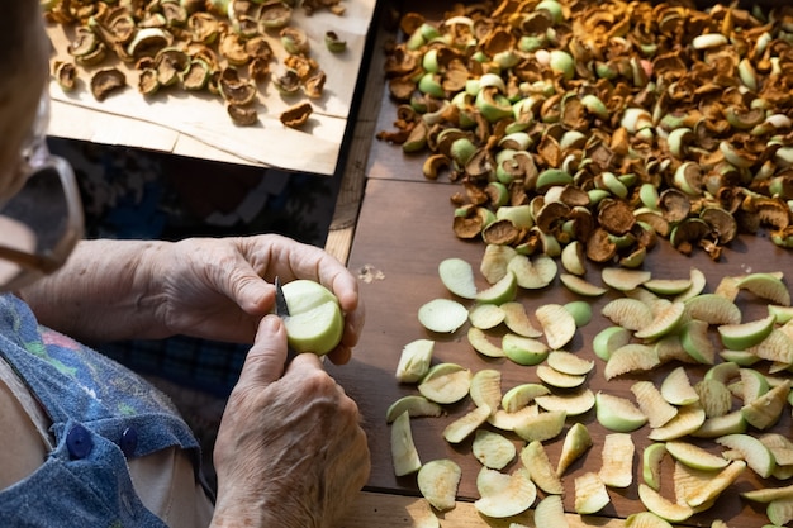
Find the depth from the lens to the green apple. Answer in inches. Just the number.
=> 42.2
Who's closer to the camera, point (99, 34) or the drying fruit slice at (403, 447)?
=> drying fruit slice at (403, 447)
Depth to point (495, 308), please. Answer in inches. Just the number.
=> 47.0
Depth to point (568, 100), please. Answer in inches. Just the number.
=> 53.1
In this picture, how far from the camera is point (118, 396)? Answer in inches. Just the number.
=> 42.3
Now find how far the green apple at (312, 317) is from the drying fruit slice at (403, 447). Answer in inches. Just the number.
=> 5.2
